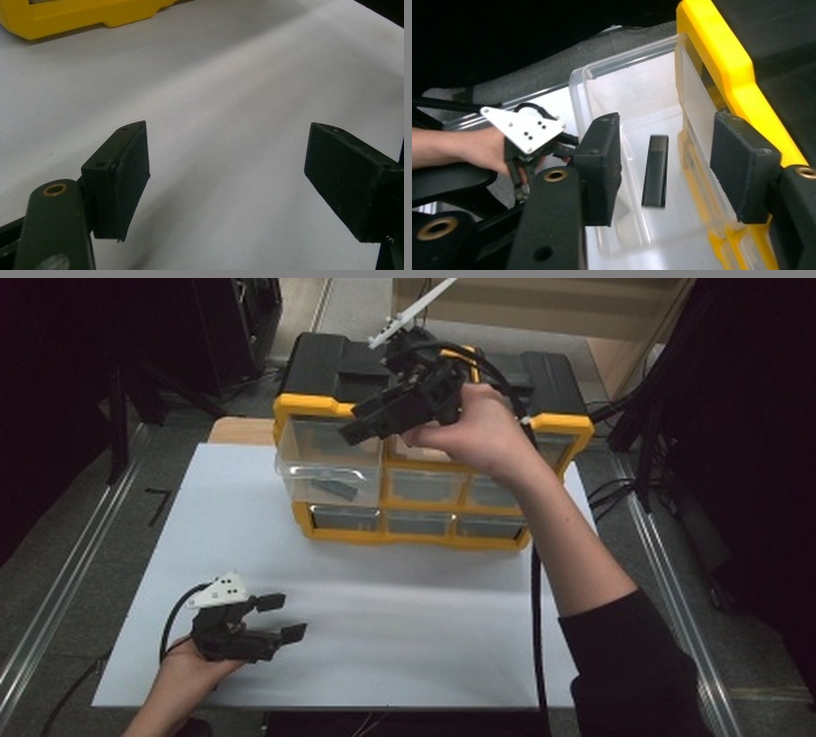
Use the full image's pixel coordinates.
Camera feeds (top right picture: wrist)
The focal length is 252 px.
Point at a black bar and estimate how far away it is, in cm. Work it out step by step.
Pixel: (655, 170)
Opposite edges: (653, 206), (658, 134)
Apparent span = √((658 − 653)² + (206 − 134)²) = 72 px
True span ≈ 5.9 cm
Depth = focal length × true span ÷ apparent span = 252 × 5.9 ÷ 72 = 20.7 cm
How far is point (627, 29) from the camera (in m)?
1.397
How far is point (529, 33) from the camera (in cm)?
119.7
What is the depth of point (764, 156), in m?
0.079
